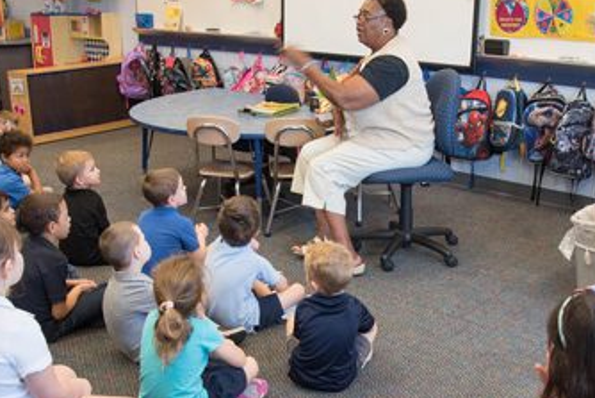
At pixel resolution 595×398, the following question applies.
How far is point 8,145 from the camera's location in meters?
4.30

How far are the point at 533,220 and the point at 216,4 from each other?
357 cm

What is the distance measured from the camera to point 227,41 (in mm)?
7040

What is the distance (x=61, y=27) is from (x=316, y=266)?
239 inches

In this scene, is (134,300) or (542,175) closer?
(134,300)

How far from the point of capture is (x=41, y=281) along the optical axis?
3184 mm

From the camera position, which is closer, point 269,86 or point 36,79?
point 269,86

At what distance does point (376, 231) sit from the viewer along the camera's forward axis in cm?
438

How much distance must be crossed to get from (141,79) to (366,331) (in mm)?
5070

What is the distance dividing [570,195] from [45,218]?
135 inches

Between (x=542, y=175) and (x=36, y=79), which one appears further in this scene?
(x=36, y=79)

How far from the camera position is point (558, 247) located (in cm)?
437

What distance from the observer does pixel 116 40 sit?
26.2 ft

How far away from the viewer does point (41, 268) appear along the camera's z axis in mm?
3153

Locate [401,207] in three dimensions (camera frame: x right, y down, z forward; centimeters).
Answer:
(57, 5, 425)

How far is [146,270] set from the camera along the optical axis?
139 inches

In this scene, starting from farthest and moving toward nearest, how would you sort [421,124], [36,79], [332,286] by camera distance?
[36,79] → [421,124] → [332,286]

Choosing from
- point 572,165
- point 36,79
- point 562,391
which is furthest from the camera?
point 36,79

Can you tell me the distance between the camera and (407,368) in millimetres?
3049

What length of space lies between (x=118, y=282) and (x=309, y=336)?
77cm

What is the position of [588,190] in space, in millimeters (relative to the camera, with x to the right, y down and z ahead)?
(1901, -58, 5050)

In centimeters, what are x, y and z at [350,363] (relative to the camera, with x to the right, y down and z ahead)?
(20, 61, 288)

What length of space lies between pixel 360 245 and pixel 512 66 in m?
1.72
